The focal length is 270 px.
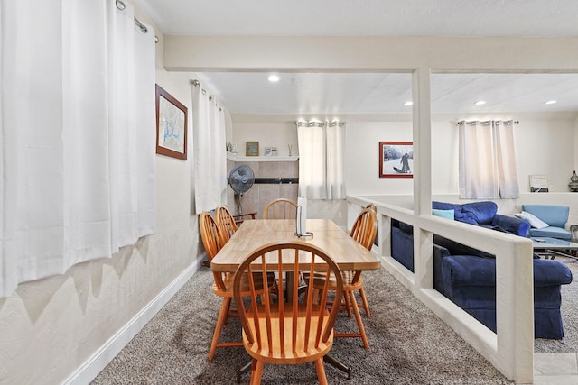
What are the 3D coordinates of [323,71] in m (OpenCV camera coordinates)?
(0.31, -1.07, 2.40)

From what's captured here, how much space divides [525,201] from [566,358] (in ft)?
13.7

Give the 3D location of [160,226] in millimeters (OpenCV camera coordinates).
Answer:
(-1067, 284, 2248)

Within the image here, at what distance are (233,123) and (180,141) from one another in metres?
2.55

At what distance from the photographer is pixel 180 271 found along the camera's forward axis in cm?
270

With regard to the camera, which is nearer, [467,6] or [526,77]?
[467,6]

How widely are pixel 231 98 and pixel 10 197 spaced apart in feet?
11.3

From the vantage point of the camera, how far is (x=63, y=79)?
1150 millimetres

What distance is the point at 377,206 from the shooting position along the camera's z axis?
11.4 feet

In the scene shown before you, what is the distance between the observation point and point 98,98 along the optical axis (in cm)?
136

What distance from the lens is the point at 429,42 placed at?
93.7 inches

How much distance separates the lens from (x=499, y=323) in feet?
4.92

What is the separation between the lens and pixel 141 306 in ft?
6.39

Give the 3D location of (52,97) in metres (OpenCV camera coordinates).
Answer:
(-0.95, -0.38, 1.09)

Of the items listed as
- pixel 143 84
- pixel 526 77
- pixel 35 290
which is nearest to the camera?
pixel 35 290

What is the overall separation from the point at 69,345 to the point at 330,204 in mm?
4222

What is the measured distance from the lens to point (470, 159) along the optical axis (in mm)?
4965

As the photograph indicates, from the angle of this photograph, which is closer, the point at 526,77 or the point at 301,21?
the point at 301,21

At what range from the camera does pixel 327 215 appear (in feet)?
16.6

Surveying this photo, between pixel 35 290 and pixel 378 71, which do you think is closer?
pixel 35 290

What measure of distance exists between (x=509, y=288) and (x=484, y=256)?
74 centimetres

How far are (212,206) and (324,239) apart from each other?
1984 millimetres

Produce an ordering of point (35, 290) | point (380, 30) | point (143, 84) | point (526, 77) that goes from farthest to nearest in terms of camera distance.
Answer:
point (526, 77) → point (380, 30) → point (143, 84) → point (35, 290)
